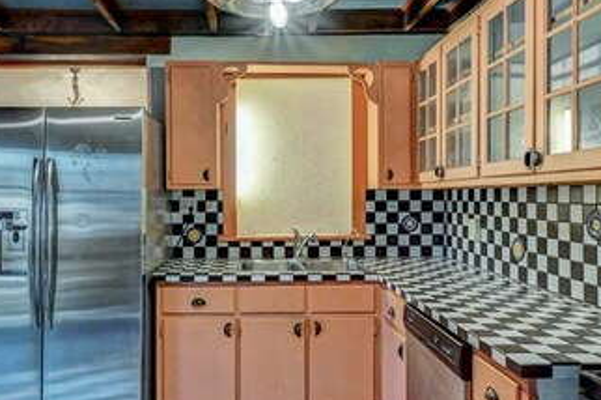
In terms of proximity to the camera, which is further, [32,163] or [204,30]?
[204,30]

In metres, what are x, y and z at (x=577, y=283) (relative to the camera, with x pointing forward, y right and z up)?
(2.17, 1.06, -0.32)

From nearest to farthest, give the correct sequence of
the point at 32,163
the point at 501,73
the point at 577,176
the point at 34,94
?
the point at 577,176
the point at 501,73
the point at 32,163
the point at 34,94

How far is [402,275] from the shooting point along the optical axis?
8.97 ft

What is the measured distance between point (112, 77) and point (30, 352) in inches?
174

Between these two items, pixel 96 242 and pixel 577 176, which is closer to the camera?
pixel 577 176

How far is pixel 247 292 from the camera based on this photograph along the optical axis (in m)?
2.74

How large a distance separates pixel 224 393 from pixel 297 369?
40 cm

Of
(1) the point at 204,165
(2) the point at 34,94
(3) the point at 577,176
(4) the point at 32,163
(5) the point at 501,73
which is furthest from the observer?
(2) the point at 34,94

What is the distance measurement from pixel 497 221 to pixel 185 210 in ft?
5.81

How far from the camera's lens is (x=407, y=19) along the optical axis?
128 inches

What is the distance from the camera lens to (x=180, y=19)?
3227 millimetres

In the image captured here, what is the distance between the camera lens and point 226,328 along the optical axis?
8.97ft

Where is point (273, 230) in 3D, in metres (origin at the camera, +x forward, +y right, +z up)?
(3.40, -0.19, -0.20)

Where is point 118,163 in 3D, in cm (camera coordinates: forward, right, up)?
(261, -93, 18)

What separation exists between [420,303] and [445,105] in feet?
3.63

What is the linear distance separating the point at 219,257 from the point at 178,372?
0.79 meters

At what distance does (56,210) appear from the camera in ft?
8.46

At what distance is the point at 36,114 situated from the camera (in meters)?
2.57

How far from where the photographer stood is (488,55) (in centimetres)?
229

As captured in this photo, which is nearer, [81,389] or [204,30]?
[81,389]

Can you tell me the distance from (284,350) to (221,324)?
0.35 meters

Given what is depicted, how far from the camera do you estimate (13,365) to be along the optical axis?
8.56 ft
